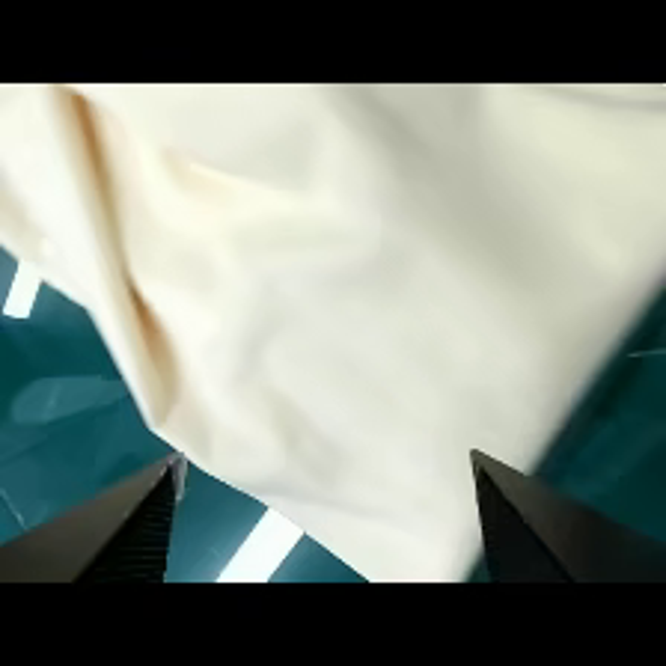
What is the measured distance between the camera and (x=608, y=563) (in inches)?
4.52

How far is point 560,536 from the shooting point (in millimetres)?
129

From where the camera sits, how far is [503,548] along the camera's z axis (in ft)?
0.53

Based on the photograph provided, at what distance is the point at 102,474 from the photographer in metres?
0.37

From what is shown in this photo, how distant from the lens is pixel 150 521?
0.15m

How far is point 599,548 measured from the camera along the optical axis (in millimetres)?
119

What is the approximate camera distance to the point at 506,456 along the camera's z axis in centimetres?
21.5

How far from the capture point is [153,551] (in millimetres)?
152

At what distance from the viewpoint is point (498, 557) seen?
16.3 centimetres
